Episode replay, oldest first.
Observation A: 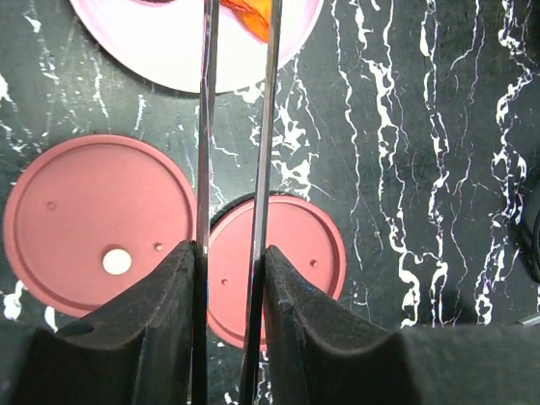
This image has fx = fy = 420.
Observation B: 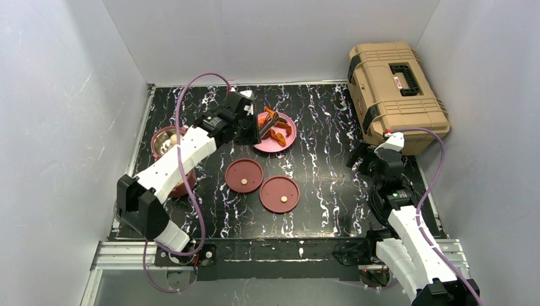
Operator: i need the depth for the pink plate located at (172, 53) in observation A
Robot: Its depth is about 312 millimeters.
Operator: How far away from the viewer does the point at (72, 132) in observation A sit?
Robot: 301 millimeters.
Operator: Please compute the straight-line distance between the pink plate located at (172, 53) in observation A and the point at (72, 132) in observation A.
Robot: Roughly 96 millimeters.
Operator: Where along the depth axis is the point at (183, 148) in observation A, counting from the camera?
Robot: 337 millimeters from the camera.
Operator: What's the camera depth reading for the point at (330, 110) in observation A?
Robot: About 384 millimeters from the camera.
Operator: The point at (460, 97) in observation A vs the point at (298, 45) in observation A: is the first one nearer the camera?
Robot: nope
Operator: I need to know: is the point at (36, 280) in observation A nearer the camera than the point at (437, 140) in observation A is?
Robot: yep
